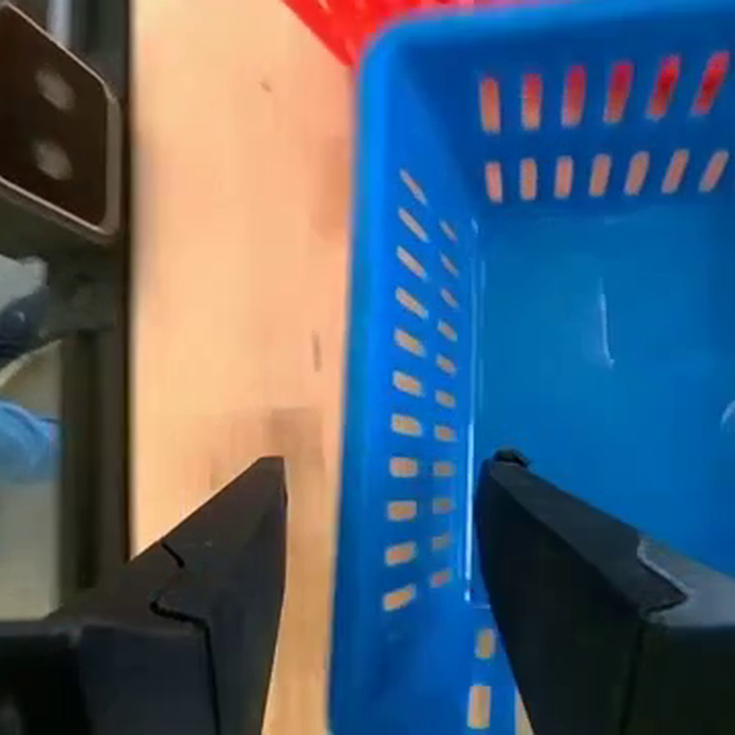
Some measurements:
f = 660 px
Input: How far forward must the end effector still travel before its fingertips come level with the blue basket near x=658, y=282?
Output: 43 mm.
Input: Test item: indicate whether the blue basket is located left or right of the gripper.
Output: Right.
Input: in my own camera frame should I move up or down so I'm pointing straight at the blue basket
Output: Up.
